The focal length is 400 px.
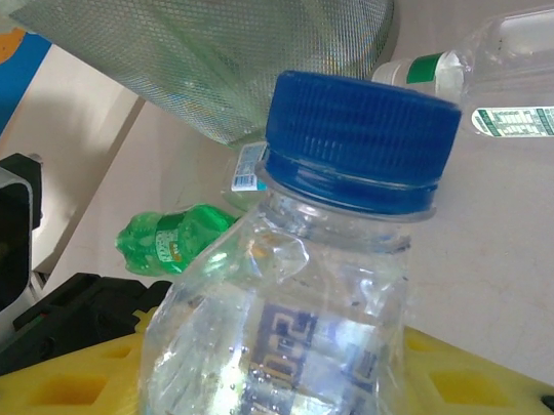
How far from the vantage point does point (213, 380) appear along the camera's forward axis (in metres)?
0.073

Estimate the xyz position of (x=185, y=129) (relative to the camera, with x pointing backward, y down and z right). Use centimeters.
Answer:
(-48.6, -9.5, -11.2)

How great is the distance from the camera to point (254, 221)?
0.082m

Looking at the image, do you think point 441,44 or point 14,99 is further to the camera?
point 14,99

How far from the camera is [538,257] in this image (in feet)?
0.723

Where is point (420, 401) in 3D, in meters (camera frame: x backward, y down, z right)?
(-0.065, 0.031, 0.023)

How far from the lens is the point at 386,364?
7.5cm

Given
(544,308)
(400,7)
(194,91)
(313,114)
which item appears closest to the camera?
(313,114)

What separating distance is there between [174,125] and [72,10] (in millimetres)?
295

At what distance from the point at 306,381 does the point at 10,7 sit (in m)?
0.234

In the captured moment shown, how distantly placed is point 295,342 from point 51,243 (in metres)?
0.651

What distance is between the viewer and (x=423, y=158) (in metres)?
0.064

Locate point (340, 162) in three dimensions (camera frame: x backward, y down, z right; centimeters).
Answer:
(-6.5, -0.7, 1.0)

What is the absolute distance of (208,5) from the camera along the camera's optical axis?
225mm

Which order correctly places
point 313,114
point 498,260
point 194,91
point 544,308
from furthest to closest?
point 194,91
point 498,260
point 544,308
point 313,114

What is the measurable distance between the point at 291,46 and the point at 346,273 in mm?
224

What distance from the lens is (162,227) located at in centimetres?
33.3

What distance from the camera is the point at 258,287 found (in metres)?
0.074

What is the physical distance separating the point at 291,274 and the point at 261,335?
0.040 feet

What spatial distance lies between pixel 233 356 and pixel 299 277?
0.019m

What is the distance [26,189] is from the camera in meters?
0.105

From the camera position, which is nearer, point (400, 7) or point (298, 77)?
point (298, 77)
